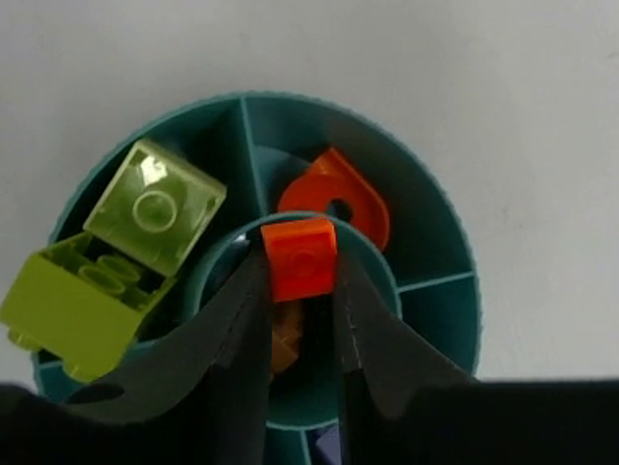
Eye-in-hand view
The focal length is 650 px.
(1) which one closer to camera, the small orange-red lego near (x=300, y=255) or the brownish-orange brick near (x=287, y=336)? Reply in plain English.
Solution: Comparing the small orange-red lego near (x=300, y=255) with the brownish-orange brick near (x=287, y=336), the nearer to the camera is the small orange-red lego.
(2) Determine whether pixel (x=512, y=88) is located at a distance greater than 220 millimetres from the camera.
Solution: Yes.
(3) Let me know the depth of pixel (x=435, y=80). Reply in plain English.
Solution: Pixel (x=435, y=80) appears at a camera distance of 34.3 centimetres.
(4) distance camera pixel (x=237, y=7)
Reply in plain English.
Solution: Pixel (x=237, y=7) lies at roughly 31.3 centimetres from the camera.
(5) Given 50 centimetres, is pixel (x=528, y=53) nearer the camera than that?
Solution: Yes.
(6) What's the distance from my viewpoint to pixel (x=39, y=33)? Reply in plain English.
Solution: The range from the camera to pixel (x=39, y=33) is 28.4 centimetres.
